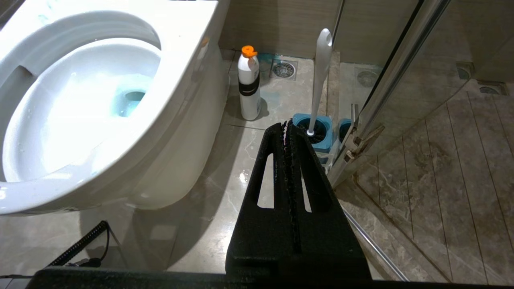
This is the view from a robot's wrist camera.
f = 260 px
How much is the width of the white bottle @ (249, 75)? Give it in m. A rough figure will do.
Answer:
Approximately 0.06 metres.
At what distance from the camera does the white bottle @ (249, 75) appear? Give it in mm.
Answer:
It's 709 millimetres away.
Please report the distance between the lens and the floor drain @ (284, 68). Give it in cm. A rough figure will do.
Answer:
Estimated at 101 centimetres.
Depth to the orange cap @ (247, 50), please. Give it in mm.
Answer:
It's roughly 670 millimetres from the lens.
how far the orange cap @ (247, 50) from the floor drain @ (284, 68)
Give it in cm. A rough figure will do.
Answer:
It comes to 37 centimetres.
